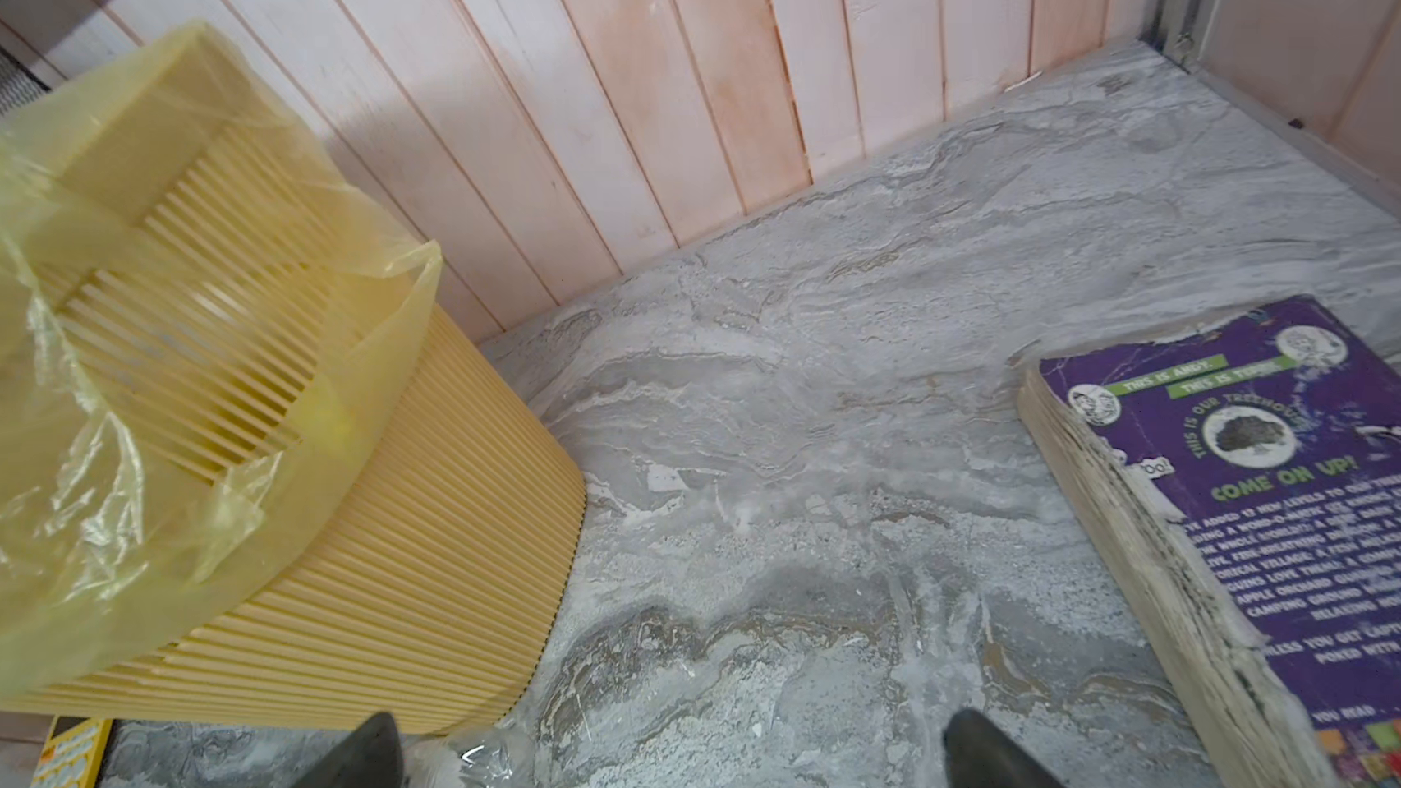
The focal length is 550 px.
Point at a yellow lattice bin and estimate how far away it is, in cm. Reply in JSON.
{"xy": [219, 421], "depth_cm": 17.5}
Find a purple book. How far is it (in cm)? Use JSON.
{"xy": [1232, 394], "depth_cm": 25.0}
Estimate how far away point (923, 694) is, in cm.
26.4
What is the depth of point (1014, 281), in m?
0.353
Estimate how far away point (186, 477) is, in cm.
16.4
